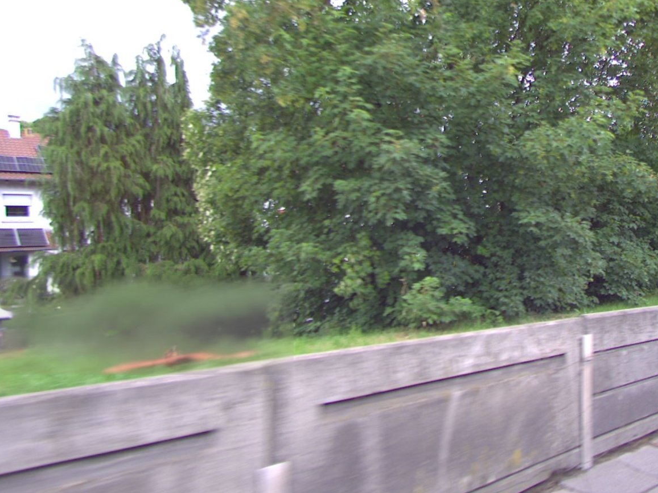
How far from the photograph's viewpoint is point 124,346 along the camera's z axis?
568 inches

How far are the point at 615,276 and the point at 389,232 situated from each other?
5.51 meters

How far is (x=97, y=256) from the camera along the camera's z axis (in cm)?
1755

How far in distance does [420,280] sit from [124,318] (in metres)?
8.78

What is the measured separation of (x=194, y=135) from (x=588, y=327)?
9.74 metres

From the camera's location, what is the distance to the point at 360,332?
8.69m

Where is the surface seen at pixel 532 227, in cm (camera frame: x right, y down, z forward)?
(266, -24, 711)

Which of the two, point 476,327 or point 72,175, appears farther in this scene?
point 72,175

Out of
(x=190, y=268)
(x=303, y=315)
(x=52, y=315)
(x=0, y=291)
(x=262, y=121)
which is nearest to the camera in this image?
(x=262, y=121)

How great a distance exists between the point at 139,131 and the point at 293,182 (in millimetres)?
12086

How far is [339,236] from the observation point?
28.1 ft

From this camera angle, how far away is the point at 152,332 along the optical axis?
14.9 meters

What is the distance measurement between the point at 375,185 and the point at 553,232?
2486 mm

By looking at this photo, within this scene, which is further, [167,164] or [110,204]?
[167,164]

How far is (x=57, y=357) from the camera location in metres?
13.8

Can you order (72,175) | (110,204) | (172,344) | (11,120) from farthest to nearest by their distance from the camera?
1. (11,120)
2. (110,204)
3. (72,175)
4. (172,344)

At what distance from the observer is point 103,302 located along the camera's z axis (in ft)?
46.4

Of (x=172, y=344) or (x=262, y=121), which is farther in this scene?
(x=172, y=344)

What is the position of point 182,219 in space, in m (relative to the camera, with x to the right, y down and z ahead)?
(-4.77, -0.88, 19.59)

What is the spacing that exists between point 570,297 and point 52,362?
11683mm

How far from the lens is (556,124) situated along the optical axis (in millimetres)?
7520

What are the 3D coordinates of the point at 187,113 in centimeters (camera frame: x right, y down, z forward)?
(-321, -297, 1360)

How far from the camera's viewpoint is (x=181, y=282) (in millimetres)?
16341
